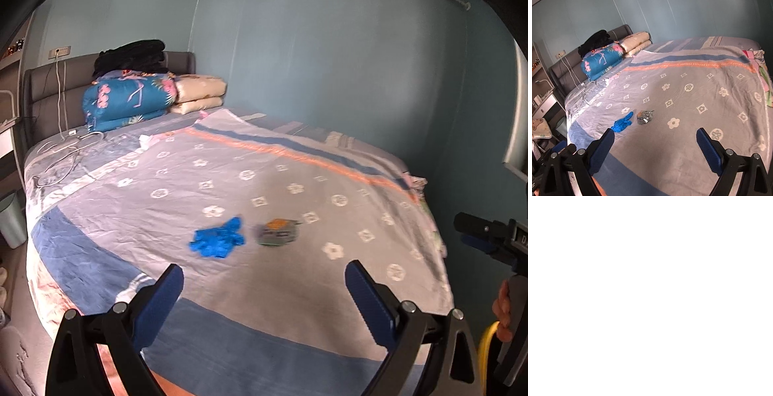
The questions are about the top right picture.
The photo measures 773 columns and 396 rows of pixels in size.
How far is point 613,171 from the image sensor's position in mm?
300

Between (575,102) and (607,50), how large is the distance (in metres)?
0.815

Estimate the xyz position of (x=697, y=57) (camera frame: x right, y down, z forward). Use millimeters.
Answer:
(289, -265, 644)

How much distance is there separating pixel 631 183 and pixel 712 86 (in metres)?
0.470

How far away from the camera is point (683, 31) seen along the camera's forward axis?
54.91 inches

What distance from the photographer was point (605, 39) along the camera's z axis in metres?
1.373

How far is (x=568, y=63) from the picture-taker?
1.402 metres

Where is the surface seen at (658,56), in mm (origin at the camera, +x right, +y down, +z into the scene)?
(51, -354, 899)

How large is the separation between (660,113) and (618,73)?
2.416 ft

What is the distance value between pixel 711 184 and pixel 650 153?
21.6 centimetres

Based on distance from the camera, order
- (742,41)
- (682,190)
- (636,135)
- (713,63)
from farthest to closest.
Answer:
(742,41) → (713,63) → (636,135) → (682,190)

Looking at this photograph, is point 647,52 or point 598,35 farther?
point 598,35

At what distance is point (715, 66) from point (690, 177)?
542mm

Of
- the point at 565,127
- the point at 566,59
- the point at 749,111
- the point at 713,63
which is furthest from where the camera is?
the point at 566,59

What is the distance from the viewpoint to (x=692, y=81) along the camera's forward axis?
0.495 meters

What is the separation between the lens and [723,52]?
1.795 ft

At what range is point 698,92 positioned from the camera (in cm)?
43.1

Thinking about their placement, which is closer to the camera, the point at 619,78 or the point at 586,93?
the point at 619,78

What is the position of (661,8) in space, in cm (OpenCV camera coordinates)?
(13.4, -141.6, 129.9)

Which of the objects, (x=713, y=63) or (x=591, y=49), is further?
(x=591, y=49)

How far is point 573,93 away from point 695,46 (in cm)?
174.7

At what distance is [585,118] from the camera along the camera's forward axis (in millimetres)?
660

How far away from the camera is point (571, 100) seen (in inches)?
45.40
